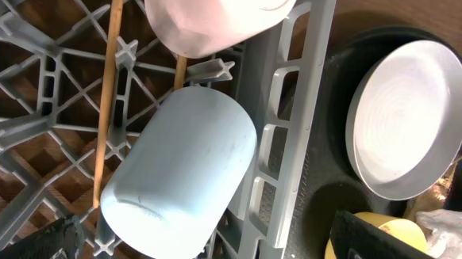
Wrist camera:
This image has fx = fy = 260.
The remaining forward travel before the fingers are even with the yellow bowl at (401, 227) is 141 mm.
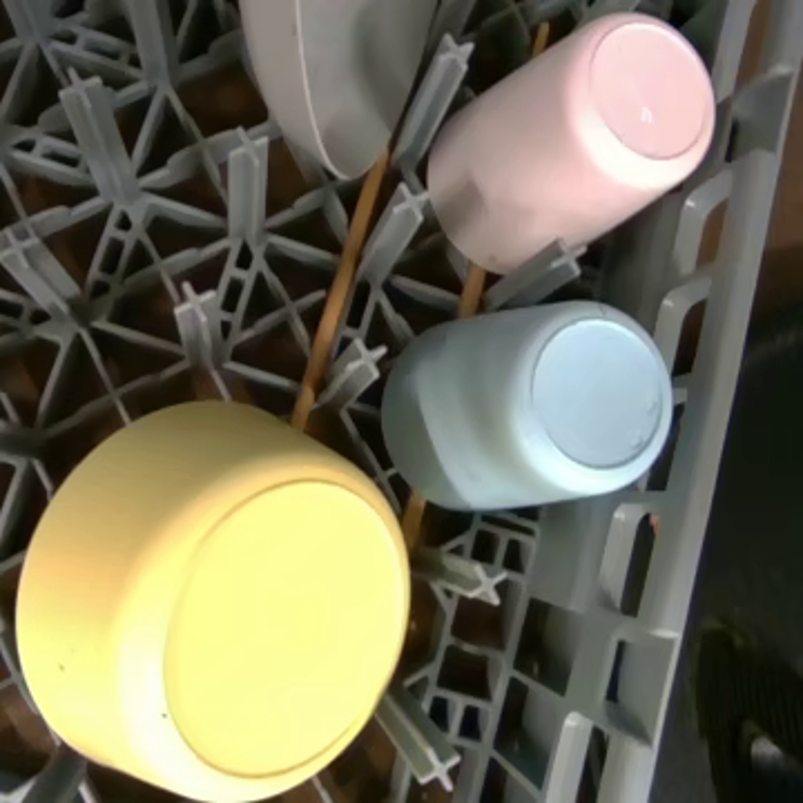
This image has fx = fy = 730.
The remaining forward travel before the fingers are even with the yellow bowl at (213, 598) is 67 mm.
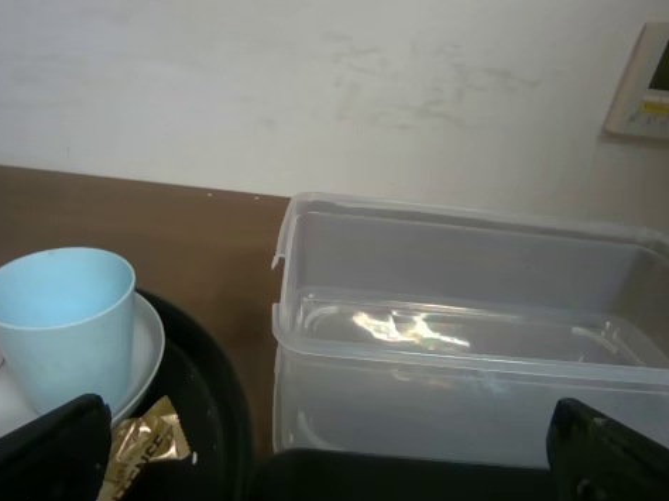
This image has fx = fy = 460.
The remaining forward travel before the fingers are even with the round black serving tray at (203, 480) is 107 mm.
